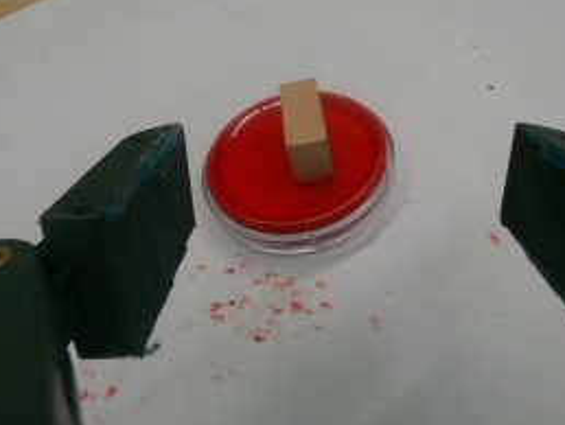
Is the wooden block at column 303, row 115 narrow enough to fit between fingers that open to 2.6 cm?
=> yes
The spot occupied by the wooden block at column 303, row 115 is where the round red paint dish at column 290, row 217 needs to end up; what move in the camera's left/right, up/down and forward/back directions gets it there? [centimetres]
=> right by 0.5, up by 3.9, forward by 0.1
